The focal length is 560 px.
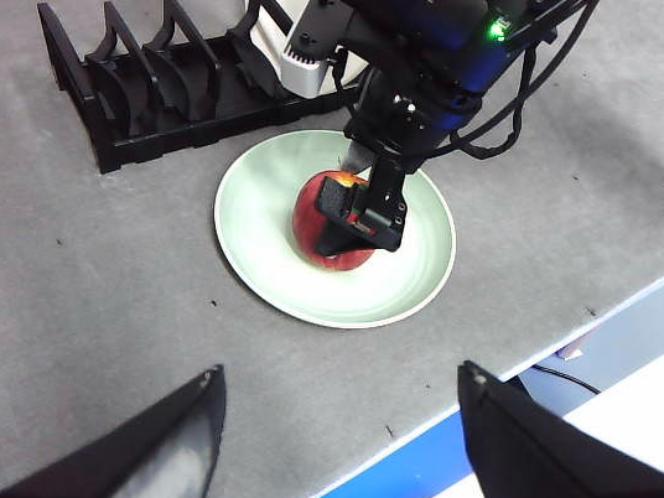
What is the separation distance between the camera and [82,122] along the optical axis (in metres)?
0.501

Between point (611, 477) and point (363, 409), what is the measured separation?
0.331m

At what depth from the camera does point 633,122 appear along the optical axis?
65.6 cm

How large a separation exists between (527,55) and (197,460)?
0.340 m

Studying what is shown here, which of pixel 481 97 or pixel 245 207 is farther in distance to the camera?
pixel 245 207

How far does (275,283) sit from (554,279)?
25.1 cm

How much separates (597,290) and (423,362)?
0.191 m

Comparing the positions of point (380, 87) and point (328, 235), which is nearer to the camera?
point (380, 87)

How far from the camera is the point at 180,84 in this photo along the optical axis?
0.516 m

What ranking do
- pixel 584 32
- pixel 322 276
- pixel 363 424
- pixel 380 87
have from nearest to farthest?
1. pixel 380 87
2. pixel 363 424
3. pixel 322 276
4. pixel 584 32

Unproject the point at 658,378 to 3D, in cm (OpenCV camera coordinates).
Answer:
(27.4, 10.9, 46.7)

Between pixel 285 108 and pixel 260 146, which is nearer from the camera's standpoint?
pixel 260 146

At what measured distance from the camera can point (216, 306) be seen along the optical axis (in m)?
0.424

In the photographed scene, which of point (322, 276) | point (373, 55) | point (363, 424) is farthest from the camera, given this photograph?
point (322, 276)

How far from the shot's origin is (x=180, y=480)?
103mm

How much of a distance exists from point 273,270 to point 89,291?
0.438ft

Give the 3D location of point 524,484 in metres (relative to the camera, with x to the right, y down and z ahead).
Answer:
(0.034, 0.041, 0.097)

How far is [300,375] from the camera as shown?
40.5 cm

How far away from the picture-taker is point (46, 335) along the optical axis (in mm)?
388

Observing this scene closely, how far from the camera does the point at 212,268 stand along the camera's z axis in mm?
443

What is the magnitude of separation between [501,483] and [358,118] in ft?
1.012

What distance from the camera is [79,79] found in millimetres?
421

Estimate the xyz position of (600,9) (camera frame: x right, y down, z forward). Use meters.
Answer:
(0.371, -0.332, 0.787)
